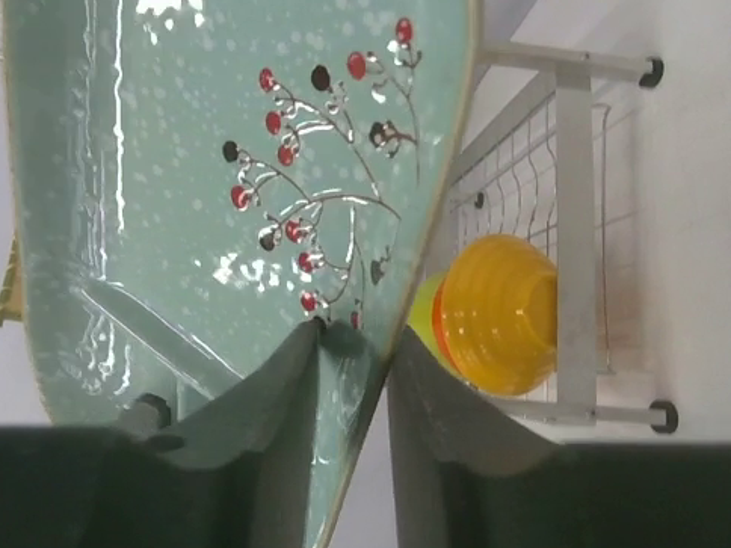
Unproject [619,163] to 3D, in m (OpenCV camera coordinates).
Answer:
(0.213, -0.093, 0.493)

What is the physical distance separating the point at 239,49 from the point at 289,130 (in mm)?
28

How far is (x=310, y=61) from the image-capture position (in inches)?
5.62

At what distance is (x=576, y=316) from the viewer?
417mm

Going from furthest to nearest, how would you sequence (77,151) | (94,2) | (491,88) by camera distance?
(491,88) → (77,151) → (94,2)

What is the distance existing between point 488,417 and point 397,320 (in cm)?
4.5

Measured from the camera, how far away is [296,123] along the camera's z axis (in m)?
0.149

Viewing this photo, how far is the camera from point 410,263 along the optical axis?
0.125m

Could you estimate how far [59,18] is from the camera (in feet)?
0.602

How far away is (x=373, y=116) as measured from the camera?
0.133m

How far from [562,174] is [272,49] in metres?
0.333

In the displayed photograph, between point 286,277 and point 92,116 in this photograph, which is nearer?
point 286,277

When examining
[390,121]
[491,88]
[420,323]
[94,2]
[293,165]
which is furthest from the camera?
[491,88]

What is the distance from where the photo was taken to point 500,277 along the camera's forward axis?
1.390 feet

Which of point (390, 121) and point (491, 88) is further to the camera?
point (491, 88)

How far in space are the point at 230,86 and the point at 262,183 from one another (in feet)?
0.093

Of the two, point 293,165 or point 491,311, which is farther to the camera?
point 491,311

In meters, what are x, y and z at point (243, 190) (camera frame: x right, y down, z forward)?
(-0.035, -0.024, 0.166)

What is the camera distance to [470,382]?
0.323 ft

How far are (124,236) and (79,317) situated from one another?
40 millimetres

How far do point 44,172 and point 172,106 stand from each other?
0.211ft

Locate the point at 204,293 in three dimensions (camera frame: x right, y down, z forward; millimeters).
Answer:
(-51, 6, 186)

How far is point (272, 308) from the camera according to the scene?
16.6cm
